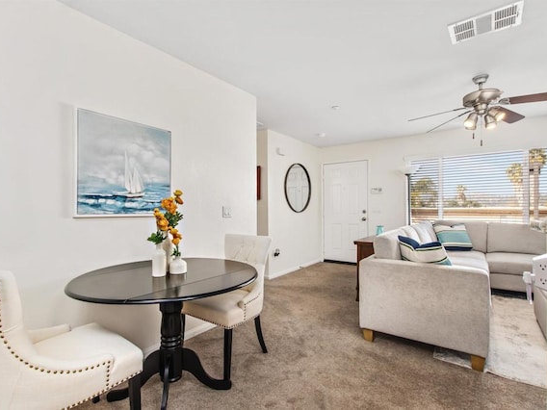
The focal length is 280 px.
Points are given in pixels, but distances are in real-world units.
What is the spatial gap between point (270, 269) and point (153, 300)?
325 centimetres

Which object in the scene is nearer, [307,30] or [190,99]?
[307,30]

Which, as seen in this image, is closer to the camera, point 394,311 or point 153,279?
point 153,279

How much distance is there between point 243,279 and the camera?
5.21 ft

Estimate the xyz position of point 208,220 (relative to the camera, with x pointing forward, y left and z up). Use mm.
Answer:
(2669, 623, -152)

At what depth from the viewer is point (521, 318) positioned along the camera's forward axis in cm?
280

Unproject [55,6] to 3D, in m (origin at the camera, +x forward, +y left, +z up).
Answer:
(1.71, 1.34, 1.22)

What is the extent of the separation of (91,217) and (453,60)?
3131mm

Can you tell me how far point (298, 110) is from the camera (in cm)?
366

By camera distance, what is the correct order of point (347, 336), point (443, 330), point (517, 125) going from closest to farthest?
point (443, 330)
point (347, 336)
point (517, 125)

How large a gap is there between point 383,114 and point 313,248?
287cm

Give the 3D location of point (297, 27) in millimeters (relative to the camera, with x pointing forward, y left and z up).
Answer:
(2007, -168, 1274)

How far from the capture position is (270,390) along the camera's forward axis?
5.71 ft

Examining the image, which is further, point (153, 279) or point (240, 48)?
point (240, 48)

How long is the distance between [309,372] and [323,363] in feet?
0.52

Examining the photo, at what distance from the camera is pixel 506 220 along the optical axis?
4308 millimetres

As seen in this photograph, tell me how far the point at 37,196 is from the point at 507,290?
483 cm

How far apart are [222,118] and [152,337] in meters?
2.07

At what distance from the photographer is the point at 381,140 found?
530 centimetres

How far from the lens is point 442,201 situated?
4.78 metres

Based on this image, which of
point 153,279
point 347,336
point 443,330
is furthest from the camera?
point 347,336

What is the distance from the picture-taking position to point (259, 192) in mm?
4549

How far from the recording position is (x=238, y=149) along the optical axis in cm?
303
